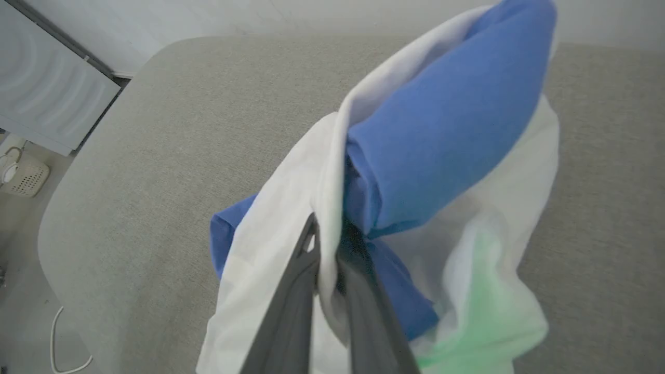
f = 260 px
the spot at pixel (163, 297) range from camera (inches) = 9.1
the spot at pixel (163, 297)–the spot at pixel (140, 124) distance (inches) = 10.2
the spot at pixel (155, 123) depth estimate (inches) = 13.7
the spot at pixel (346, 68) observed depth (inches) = 11.2
